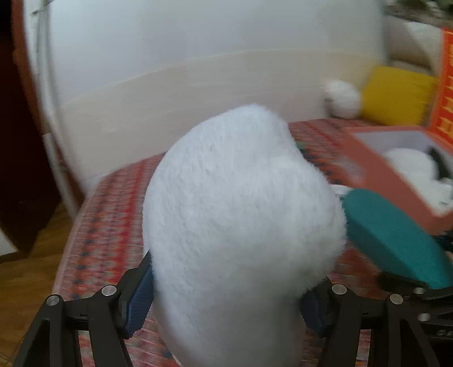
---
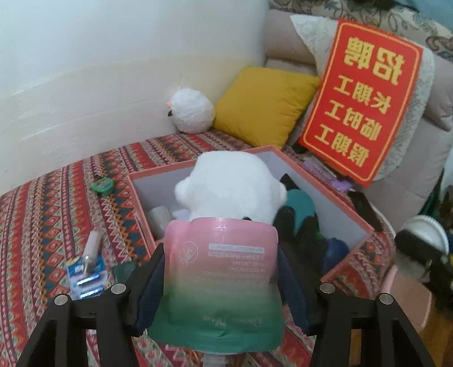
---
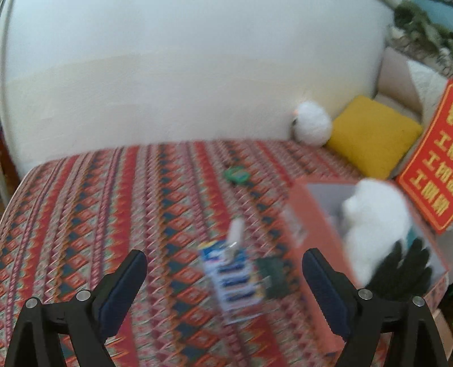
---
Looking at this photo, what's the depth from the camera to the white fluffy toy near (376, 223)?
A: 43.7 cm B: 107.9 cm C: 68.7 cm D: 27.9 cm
D

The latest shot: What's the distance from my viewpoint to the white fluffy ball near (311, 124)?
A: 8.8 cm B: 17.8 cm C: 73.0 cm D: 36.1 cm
C

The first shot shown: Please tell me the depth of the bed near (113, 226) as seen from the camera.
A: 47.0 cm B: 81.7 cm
A

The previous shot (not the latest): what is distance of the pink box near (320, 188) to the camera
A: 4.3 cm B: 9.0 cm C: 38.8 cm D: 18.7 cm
C

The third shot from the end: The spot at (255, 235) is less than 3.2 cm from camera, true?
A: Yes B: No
B

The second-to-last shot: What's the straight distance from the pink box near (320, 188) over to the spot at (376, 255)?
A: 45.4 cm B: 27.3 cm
B

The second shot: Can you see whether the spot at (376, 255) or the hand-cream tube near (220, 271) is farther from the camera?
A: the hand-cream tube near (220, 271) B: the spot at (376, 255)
B

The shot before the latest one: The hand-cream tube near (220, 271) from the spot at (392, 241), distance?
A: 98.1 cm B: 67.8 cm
B

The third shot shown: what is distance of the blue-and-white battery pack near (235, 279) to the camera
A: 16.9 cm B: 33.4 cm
B

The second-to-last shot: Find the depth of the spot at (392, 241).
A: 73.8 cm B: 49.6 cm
B

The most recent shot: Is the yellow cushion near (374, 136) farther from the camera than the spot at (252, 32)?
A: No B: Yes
B

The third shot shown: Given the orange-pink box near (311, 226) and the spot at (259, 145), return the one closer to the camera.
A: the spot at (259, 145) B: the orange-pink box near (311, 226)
B

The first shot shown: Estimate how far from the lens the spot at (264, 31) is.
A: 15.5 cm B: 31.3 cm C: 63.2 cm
C

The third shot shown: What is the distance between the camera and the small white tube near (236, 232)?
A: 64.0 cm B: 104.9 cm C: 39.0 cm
C

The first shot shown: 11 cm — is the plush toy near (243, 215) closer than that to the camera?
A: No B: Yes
B

